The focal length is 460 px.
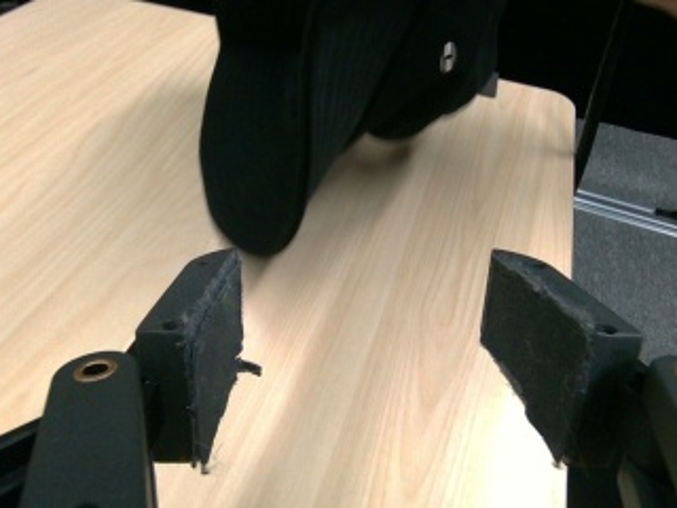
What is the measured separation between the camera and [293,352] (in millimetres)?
249

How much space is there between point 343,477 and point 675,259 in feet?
4.48

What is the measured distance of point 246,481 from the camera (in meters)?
0.21

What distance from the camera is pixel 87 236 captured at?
292 mm

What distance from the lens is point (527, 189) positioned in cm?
35.3

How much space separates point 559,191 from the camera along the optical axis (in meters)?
0.35

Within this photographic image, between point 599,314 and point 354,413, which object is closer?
point 599,314

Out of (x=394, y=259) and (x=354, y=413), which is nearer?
(x=354, y=413)

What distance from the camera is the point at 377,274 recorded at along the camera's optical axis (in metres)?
0.29

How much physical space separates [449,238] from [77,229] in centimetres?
24.7

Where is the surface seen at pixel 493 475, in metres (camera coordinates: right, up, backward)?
(0.072, -0.103, -0.215)

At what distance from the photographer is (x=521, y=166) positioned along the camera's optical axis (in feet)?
1.21

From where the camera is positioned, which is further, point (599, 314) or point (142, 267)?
point (142, 267)

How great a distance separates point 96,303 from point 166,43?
0.32m

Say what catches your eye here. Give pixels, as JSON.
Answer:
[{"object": "hat", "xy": [299, 117]}]

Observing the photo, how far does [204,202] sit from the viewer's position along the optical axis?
319 mm

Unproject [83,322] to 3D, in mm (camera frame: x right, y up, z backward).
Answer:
(-143, -38, -251)
